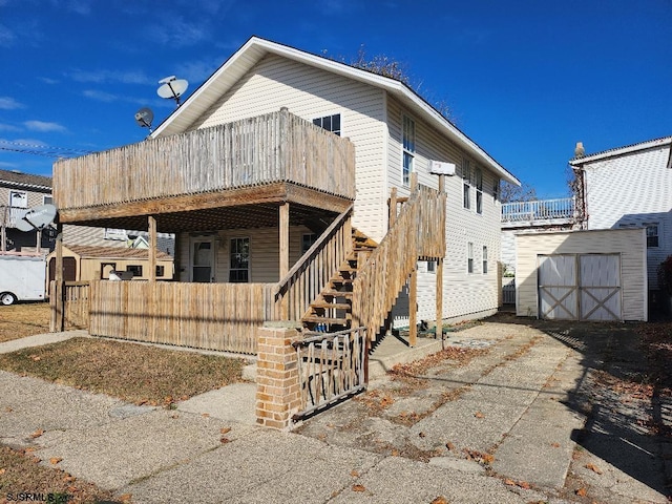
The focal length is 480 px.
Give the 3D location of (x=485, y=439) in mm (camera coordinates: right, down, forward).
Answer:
(1566, 1962, 5062)

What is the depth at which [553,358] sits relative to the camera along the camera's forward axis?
9852 mm

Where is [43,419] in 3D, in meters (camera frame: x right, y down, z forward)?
(-3.54, 2.03, 5.85)

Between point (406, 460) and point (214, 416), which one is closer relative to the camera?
point (406, 460)

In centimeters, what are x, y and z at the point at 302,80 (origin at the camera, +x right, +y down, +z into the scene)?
(-88, -457, 1287)

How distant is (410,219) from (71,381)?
6643mm

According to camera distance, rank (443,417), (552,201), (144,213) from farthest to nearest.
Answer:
(552,201), (144,213), (443,417)

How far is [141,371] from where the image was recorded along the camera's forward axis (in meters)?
8.20

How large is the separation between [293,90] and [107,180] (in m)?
5.27

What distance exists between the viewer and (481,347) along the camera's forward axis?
442 inches

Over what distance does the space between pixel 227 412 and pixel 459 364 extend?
483 cm

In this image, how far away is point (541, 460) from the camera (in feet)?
14.7

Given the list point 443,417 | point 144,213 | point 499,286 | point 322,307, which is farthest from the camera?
point 499,286

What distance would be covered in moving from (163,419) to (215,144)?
581 centimetres

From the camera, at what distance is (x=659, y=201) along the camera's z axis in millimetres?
22609

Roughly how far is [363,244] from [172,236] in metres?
23.9

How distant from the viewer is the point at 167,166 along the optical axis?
1054cm

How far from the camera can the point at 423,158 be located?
534 inches

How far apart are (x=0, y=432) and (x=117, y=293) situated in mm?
6349

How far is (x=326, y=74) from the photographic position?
40.9 ft

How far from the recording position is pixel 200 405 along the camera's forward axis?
20.7 ft

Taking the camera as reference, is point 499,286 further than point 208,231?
Yes

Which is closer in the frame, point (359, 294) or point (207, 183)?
point (359, 294)
